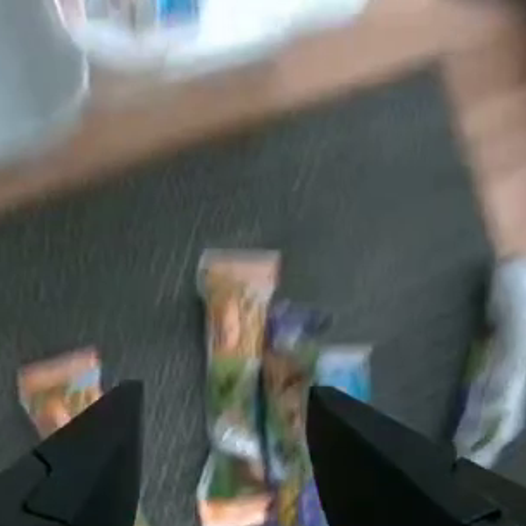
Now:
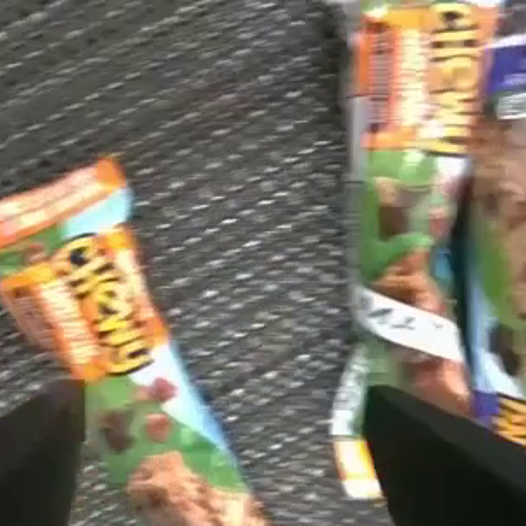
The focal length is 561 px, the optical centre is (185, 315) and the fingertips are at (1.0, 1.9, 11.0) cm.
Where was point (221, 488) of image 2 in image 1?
out of view
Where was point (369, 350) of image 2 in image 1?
[214, 453]
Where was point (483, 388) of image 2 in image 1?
[272, 476]
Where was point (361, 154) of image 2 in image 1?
[211, 357]
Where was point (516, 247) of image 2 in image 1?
[283, 403]
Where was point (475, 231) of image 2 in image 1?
[266, 395]
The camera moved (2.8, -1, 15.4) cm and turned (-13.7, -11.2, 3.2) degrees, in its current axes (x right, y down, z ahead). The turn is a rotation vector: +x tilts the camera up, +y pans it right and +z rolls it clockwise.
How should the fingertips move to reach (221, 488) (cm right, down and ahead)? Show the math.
Match in image 1: out of view, so can't triangulate
Depth: about 15.9 cm
Right of the camera = (x - centre x) * depth / focal length = (221 - 185) * 15.9 / 561 = 1.0 cm
Down from the camera = (y - centre y) * depth / focal length = (488 - 315) * 15.9 / 561 = 4.9 cm
From the fingertips = (right, down, depth) - fingertips = (1.0, 4.9, 15.9) - (1.0, 1.9, 11.0) = (0.0, 3.0, 4.9) cm
Between the fingers? no
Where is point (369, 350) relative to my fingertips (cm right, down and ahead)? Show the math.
Match in image 1: (214, 453)
Lens distortion: too large to triangulate
Depth: about 15.1 cm
Right of the camera = (x - centre x) * depth / focal length = (369 - 185) * 15.1 / 561 = 5.0 cm
Down from the camera = (y - centre y) * depth / focal length = (350 - 315) * 15.1 / 561 = 0.9 cm
From the fingertips = (right, down, depth) - fingertips = (5.0, 0.9, 15.1) - (1.0, 1.9, 11.0) = (4.0, -1.0, 4.1) cm
Between the fingers? no
